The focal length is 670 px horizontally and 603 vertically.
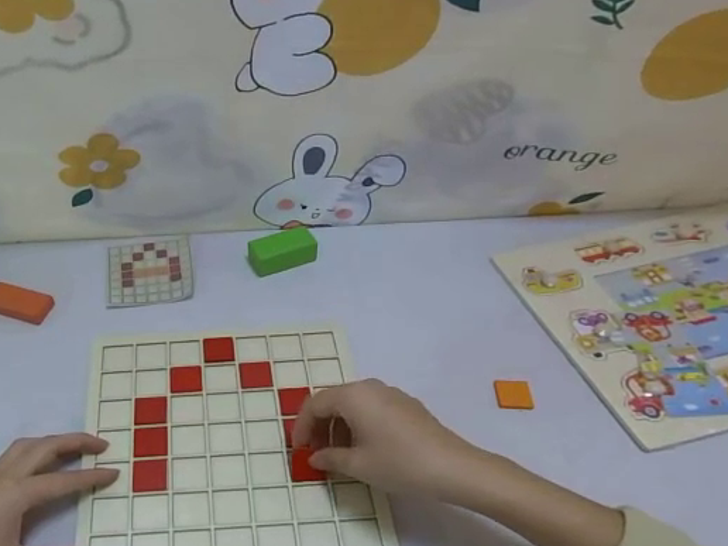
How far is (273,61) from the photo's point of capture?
500 millimetres

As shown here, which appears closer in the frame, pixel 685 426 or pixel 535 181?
pixel 685 426

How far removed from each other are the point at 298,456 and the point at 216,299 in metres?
0.185

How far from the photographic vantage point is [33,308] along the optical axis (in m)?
0.565

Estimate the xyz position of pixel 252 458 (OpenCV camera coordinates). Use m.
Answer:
(-0.084, 0.154, 0.510)

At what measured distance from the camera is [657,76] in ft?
1.896

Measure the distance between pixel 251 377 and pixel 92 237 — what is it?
9.38 inches

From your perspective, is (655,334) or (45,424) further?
(655,334)

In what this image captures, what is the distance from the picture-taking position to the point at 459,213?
71.5cm

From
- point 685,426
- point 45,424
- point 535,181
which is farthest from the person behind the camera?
point 535,181

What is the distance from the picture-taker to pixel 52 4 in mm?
403

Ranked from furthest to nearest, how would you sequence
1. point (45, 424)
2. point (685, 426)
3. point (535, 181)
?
1. point (535, 181)
2. point (685, 426)
3. point (45, 424)

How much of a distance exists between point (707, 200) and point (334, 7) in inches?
18.87

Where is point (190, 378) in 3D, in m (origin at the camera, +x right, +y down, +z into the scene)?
(-0.143, 0.098, 0.547)

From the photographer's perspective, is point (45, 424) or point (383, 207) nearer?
point (45, 424)

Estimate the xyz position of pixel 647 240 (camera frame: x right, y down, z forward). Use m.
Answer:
(0.262, -0.036, 0.725)

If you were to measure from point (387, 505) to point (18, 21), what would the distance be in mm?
451

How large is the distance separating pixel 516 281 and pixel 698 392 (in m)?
0.163

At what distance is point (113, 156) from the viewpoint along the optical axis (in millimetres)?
541

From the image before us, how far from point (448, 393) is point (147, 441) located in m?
0.244

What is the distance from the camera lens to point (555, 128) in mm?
621

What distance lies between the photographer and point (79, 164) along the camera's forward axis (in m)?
0.538

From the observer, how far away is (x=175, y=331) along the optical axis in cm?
58.1
